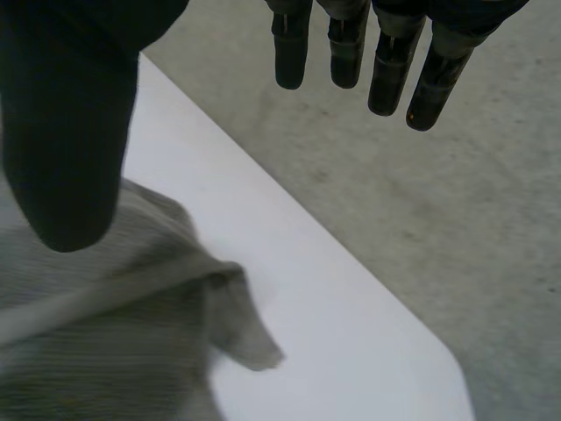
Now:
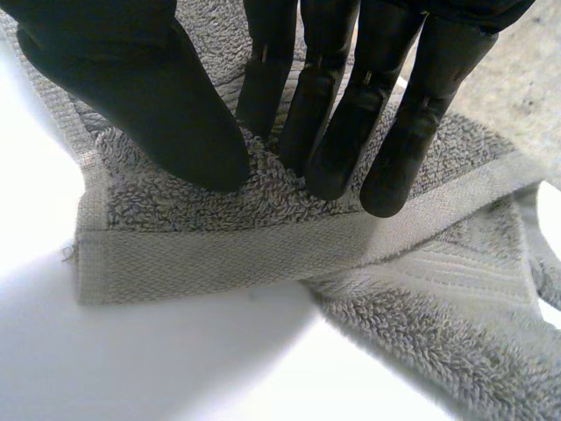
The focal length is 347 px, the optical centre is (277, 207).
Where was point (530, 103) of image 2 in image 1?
[323, 174]
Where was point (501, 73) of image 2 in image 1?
[303, 147]
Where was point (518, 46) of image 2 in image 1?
[314, 129]
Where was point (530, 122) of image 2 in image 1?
[323, 188]
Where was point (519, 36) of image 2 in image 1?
[314, 122]
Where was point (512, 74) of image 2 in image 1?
[310, 149]
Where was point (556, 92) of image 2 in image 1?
[337, 168]
